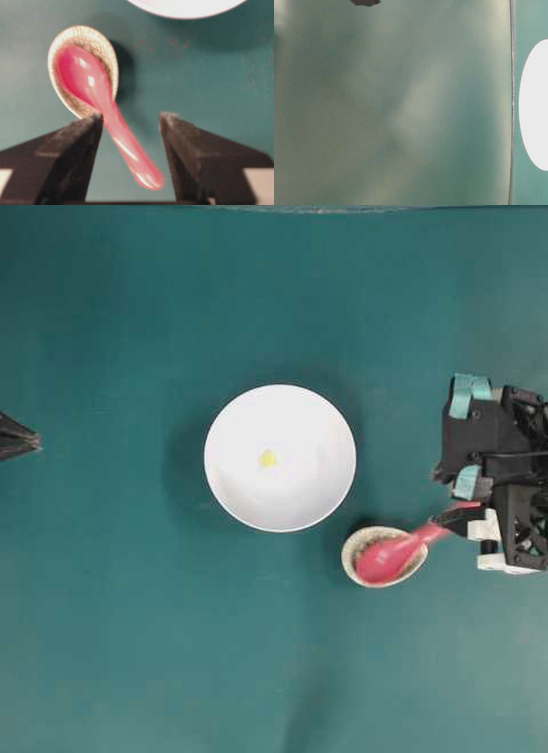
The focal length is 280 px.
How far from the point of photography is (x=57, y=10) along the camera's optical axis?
25.3 cm

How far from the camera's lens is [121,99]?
25.7 cm

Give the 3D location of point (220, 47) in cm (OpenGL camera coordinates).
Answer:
(7.7, 5.3, -25.2)

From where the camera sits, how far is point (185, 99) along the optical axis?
10.08 inches

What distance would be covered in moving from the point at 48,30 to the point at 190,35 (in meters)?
0.129

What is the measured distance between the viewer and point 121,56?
0.835 ft

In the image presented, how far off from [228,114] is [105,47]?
0.126 m

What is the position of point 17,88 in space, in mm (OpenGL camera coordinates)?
(-110, 17, -259)

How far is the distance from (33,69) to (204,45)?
0.520 feet

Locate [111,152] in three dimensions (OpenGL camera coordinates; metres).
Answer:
(-0.023, -0.043, -0.261)

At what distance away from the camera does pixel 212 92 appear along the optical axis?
10.03 inches

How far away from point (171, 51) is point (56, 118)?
0.123 metres

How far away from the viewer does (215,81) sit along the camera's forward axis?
25.4 cm

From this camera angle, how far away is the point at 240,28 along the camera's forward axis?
250mm

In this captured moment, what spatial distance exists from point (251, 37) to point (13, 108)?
0.747ft

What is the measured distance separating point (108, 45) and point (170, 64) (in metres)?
0.061

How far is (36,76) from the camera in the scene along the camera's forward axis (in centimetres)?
25.8

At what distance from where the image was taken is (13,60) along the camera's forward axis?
0.843 feet
